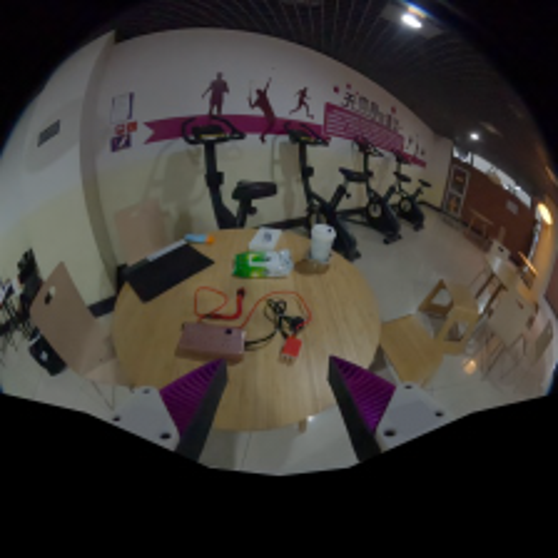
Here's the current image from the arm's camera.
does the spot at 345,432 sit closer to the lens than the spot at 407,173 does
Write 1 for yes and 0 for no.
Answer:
1
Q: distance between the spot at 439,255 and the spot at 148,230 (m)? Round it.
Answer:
4.0 meters
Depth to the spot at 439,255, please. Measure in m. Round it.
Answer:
3.0 meters
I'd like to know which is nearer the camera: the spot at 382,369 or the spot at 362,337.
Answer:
The spot at 362,337
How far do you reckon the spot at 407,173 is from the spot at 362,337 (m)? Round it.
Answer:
5.6 meters
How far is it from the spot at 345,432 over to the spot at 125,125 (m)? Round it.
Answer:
2.9 meters
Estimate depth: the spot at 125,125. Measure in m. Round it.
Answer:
1.1 meters
